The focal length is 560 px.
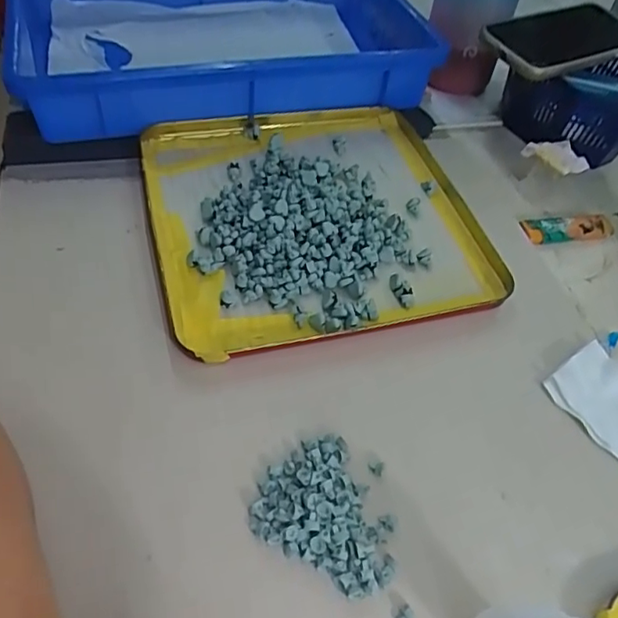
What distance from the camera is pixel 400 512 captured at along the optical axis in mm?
305

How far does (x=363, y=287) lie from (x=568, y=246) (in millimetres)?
192

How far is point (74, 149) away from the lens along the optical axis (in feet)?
1.556

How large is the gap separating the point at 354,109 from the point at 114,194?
0.761ft

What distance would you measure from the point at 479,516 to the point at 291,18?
0.650 meters

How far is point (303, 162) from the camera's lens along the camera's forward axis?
467mm

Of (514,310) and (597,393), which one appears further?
(514,310)

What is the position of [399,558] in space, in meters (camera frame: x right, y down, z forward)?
(0.046, 0.127, 0.288)

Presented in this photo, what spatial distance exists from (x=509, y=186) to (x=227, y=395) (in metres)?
0.331

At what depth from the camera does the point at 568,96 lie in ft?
1.626

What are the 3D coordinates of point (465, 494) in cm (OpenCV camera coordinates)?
(8.8, 10.4, 31.7)

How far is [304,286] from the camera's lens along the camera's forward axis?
388 mm

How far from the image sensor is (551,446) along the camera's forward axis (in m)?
0.339

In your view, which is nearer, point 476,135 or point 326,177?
point 326,177

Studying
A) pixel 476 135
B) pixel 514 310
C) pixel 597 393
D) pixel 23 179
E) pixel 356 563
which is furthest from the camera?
pixel 476 135

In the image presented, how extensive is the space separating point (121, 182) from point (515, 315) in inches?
12.67

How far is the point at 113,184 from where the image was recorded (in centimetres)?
45.7

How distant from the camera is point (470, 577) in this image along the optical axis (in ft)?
0.947

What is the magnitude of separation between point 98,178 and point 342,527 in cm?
33.4

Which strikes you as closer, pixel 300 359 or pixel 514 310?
pixel 300 359

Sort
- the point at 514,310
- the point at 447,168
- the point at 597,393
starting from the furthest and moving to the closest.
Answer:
the point at 447,168
the point at 514,310
the point at 597,393

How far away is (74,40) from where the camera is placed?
588mm

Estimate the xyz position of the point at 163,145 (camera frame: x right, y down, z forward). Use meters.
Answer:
(-0.128, -0.143, 0.494)
